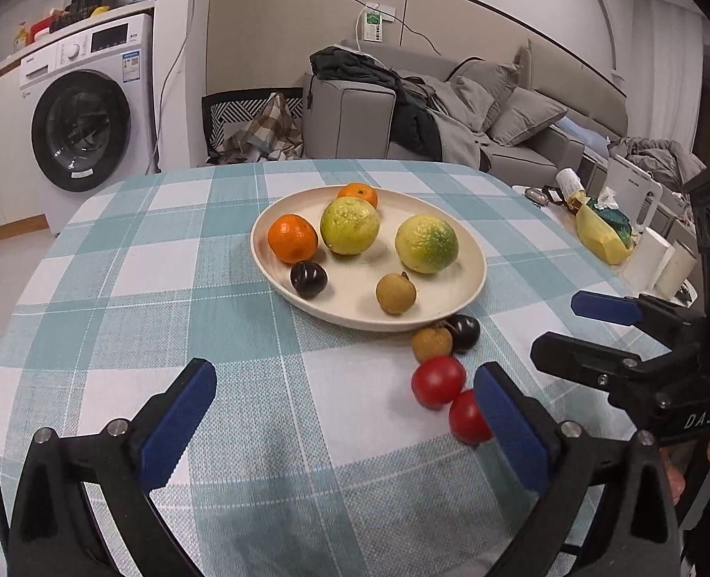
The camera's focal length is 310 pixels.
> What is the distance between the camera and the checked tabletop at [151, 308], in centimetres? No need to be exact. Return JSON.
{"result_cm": 24}
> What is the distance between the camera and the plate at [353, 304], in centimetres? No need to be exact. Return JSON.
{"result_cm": 28}
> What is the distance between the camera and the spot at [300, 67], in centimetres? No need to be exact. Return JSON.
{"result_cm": 192}
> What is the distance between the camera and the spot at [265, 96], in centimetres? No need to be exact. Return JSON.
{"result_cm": 202}
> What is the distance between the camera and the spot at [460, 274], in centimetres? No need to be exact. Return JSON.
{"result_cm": 32}
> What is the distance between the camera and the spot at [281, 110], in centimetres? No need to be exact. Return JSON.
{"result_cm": 205}
